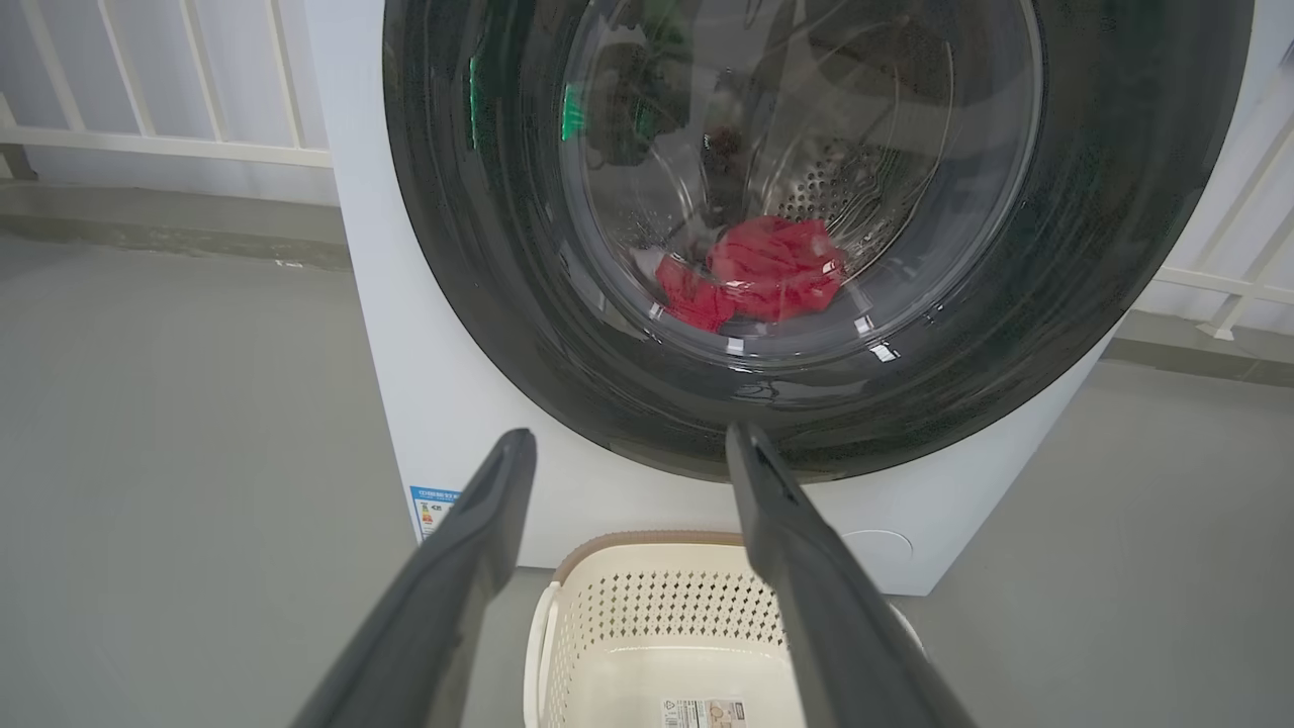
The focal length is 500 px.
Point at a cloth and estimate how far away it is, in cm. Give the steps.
Pixel: (774, 261)
Edge pixels: (666, 294), (840, 251)
Size in pixels = sqrt((840 - 666)^2 + (294 - 251)^2) = 179 px
Actual size ≈ 14.8 cm
Distance from the camera = focal length * actual size / size in pixels = 500 * 14.8 / 179 = 41.3 cm
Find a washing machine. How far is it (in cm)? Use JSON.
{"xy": [797, 215], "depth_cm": 41.0}
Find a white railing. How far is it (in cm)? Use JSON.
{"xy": [146, 143], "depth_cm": 102.8}
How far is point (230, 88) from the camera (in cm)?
98.9
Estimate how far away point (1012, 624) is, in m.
0.55
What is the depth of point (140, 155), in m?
1.11
